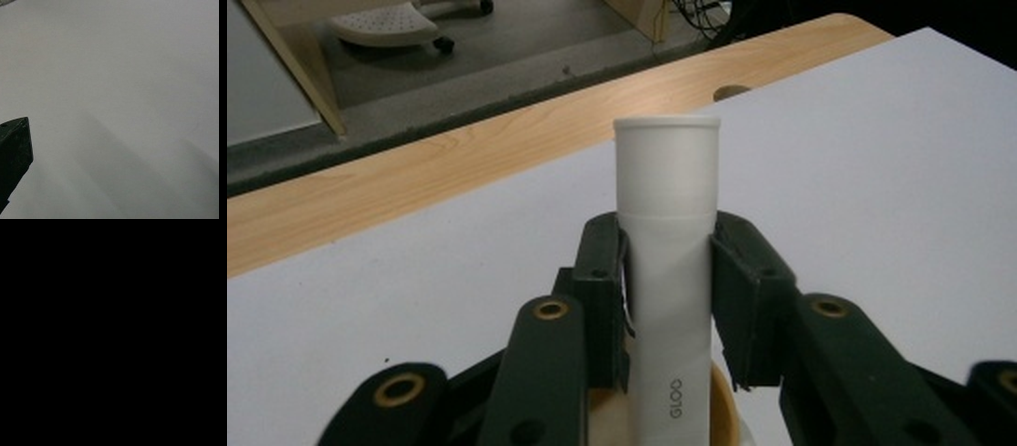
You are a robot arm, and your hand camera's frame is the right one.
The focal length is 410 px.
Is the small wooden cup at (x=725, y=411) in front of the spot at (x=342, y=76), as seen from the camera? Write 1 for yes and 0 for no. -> 1
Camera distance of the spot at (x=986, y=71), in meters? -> Depth: 0.39 meters.
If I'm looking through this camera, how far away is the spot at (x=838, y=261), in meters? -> It's about 0.25 meters away.
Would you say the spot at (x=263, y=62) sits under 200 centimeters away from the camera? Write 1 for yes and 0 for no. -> 1
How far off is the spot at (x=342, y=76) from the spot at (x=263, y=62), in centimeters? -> Close to 46 centimeters.
